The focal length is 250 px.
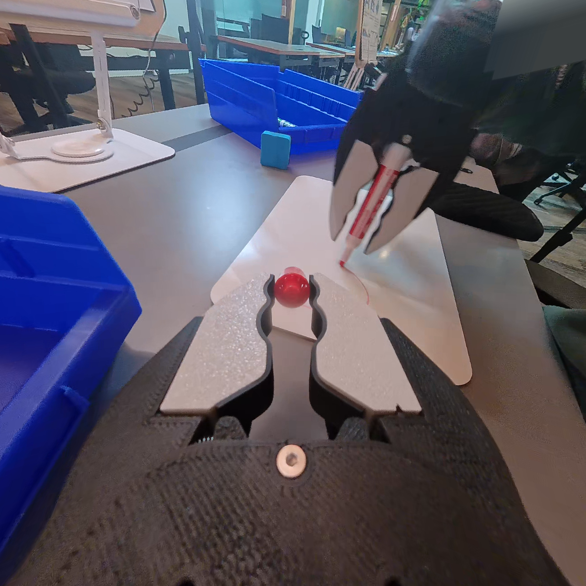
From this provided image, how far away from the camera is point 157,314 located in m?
0.200

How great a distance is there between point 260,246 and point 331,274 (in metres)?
0.085

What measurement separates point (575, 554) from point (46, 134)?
733 millimetres

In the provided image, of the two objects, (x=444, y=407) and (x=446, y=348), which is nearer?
(x=444, y=407)

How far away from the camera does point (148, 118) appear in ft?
1.726

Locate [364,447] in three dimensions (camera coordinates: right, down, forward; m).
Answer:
(0.015, 0.033, 0.052)

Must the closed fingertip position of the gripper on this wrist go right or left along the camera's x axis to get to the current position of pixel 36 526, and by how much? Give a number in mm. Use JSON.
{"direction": "left", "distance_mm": 118}

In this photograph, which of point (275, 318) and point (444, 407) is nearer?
point (444, 407)

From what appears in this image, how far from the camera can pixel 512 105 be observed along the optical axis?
0.214 meters

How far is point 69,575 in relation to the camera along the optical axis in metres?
0.037

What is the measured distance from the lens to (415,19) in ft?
15.415

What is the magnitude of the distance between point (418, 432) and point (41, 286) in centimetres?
20.6

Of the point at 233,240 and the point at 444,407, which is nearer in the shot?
the point at 444,407

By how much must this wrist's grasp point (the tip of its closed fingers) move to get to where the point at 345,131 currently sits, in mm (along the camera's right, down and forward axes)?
(43, -123, 56)

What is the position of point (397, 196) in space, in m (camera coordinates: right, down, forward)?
(0.092, -0.085, 0.215)

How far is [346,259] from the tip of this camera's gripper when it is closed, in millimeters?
135

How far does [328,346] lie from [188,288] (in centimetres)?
17.7

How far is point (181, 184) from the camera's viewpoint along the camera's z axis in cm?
35.1

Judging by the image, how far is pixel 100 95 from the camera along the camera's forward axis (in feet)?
1.216

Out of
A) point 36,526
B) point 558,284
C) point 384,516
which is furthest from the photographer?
point 558,284

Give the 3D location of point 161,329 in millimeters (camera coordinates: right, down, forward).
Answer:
(-102, 28, 191)

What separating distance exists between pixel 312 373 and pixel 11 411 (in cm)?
12.4

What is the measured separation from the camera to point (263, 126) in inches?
17.88

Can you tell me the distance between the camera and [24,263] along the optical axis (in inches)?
5.50

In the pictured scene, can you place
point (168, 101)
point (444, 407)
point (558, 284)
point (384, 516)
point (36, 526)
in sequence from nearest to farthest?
point (384, 516) → point (444, 407) → point (36, 526) → point (558, 284) → point (168, 101)

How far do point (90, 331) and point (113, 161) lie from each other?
0.355m

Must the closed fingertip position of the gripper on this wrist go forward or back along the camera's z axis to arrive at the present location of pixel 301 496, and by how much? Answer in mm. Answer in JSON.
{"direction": "back", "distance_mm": 99}
